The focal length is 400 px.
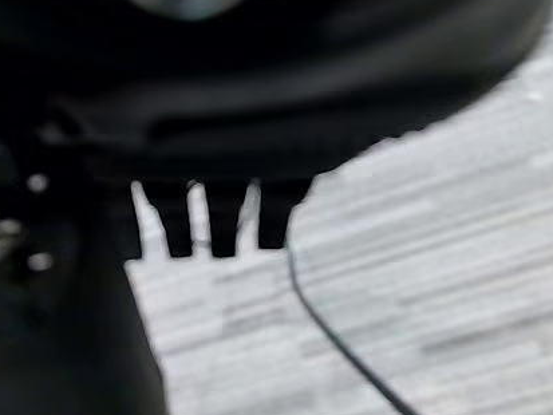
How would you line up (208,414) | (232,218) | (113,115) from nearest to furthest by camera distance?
(113,115) → (232,218) → (208,414)

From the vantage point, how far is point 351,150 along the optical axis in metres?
0.064

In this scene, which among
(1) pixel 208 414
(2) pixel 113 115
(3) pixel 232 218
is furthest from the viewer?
(1) pixel 208 414

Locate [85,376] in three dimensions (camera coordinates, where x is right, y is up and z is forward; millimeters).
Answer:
(-32, -28, 61)

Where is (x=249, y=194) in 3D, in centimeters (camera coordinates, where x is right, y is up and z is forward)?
(-0.8, 0.4, 11.9)

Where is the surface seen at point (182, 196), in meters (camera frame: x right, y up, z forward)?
(-0.025, 0.003, 0.104)

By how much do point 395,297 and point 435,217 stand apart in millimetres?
139

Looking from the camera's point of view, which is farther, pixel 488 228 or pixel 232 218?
pixel 488 228

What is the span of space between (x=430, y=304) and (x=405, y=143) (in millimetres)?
260

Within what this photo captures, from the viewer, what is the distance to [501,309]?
587mm

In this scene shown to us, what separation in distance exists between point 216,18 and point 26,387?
2.33 inches

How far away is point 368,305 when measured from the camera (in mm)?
595

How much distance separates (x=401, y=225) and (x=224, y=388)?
14.19 inches

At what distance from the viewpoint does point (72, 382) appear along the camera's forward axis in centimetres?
6.0

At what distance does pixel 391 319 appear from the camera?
587 millimetres

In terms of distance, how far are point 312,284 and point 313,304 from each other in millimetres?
31

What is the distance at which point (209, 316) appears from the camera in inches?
23.58

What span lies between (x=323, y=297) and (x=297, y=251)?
0.270 ft

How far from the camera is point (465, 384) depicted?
55.1 cm

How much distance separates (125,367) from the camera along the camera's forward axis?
0.068m

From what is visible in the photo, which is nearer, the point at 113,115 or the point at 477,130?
the point at 113,115

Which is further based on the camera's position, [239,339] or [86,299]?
[239,339]

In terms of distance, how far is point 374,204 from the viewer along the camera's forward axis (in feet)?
2.158
